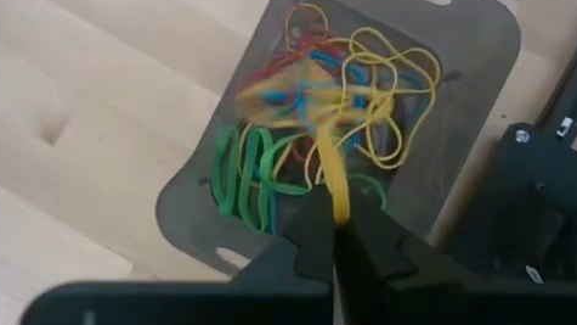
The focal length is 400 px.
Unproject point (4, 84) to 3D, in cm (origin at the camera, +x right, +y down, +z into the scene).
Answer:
(-21.6, -5.9, 29.6)

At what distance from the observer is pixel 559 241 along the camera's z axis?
21.5 centimetres

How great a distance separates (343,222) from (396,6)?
0.761ft

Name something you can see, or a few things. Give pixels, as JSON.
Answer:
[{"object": "yellow rubber band", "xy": [328, 172]}]

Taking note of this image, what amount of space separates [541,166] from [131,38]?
303 mm

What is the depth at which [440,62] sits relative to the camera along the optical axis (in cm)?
27.6

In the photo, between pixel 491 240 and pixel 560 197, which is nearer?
pixel 560 197

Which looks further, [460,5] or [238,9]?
[238,9]

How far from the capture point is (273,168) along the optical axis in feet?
0.845

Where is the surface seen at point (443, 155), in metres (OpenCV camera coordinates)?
(0.108, -0.005, 0.274)

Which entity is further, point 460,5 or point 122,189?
point 122,189

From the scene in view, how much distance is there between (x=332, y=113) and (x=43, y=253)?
241 mm

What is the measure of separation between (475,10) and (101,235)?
0.985ft

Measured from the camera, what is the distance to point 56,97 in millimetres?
295

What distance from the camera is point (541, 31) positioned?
0.278 metres

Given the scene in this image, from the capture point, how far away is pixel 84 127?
0.296 m

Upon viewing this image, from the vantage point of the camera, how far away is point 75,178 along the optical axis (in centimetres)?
29.8

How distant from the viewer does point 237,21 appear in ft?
0.940
